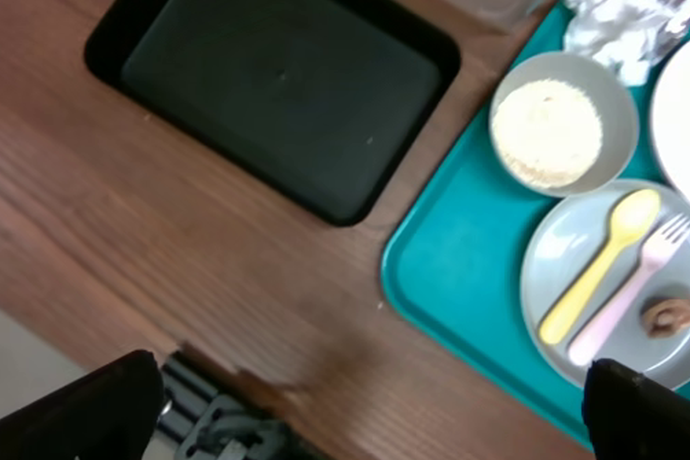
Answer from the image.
Estimate the straight-line distance from the gripper tips to the small brown food scrap. Reply in plain English. Roughly 0.385 m.
Need to align with the black tray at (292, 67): what's my horizontal and vertical correction? Reply in plain English. Approximately 0.074 m to the left and 0.017 m up.
Guess how far the foil wrapper is from the lens. Reply in plain English. I'd estimate 0.370 m.
Check: the foil wrapper lies to the left of the end effector? (Y/N) N
